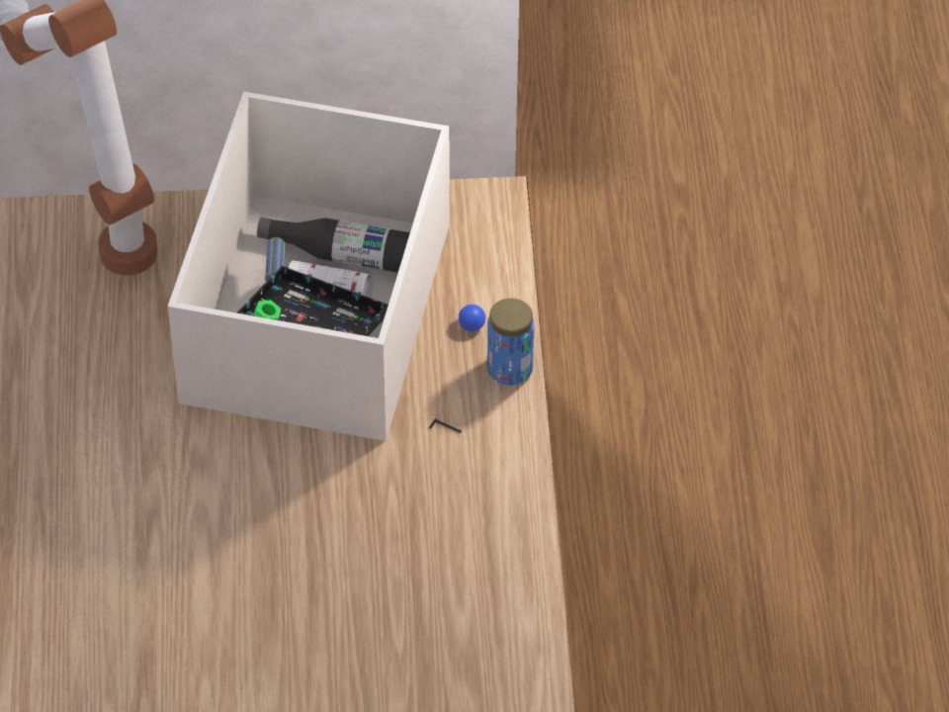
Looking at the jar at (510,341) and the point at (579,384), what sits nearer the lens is the jar at (510,341).
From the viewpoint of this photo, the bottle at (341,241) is 4.77 m away.
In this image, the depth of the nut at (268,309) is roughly 4.58 m.
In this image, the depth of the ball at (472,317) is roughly 4.71 m.
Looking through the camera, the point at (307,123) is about 4.73 m away.
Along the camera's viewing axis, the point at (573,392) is 5.78 m out.
